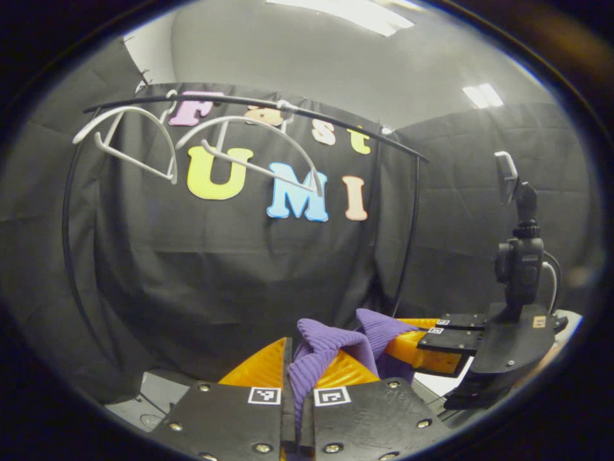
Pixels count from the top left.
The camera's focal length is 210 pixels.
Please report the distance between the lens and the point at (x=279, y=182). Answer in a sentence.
The point at (x=279, y=182) sits 98.6cm from the camera.
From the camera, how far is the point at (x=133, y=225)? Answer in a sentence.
Looking through the camera, the point at (x=133, y=225) is about 69.3cm away.
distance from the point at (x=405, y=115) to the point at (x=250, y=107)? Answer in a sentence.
The distance of the point at (x=405, y=115) from the point at (x=250, y=107) is about 187.7cm.
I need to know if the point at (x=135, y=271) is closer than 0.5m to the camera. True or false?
False.
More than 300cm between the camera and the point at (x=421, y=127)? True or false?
False.
